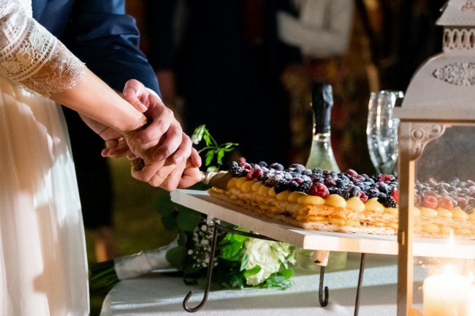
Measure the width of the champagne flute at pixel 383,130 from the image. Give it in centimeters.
~5.2 cm

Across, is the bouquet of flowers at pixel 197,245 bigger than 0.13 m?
yes

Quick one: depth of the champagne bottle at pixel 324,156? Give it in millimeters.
~1536 mm

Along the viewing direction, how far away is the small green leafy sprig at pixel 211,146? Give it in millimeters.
~1462 mm

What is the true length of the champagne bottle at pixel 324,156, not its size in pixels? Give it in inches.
~12.3 in

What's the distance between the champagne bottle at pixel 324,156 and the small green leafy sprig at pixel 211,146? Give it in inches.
~8.1 in

